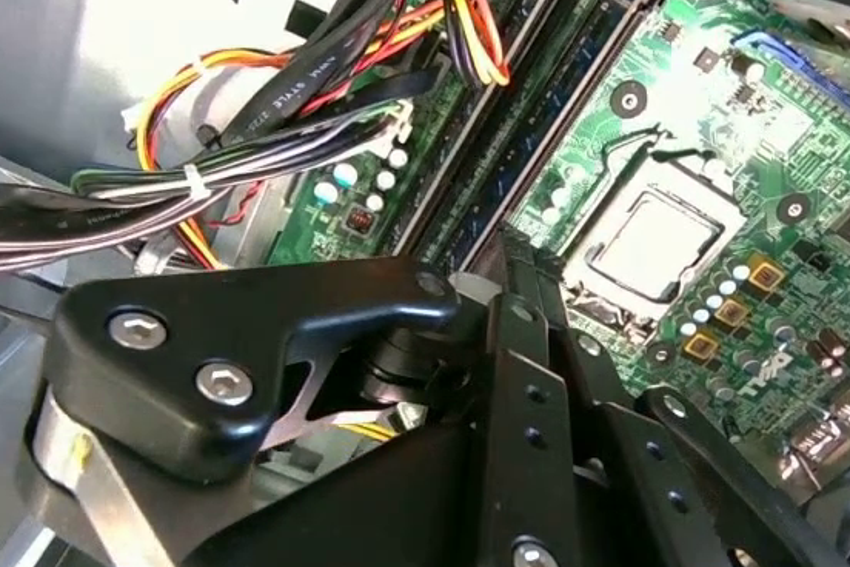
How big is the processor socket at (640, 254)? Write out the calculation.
Physical span: about 5.5 cm
Edges: (605, 301), (700, 176)
Span in pixels = sqrt((700 - 605)^2 + (301 - 176)^2) = 157 px
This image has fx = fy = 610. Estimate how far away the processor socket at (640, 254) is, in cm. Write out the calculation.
Depth = focal length * physical span / span in pixels = 610 * 5.5 / 157 = 21.4 cm
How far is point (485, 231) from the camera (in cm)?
20.4
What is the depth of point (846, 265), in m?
0.229
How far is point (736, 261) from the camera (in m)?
0.225
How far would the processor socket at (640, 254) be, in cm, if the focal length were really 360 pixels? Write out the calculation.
Depth = focal length * physical span / span in pixels = 360 * 5.5 / 157 = 12.6 cm
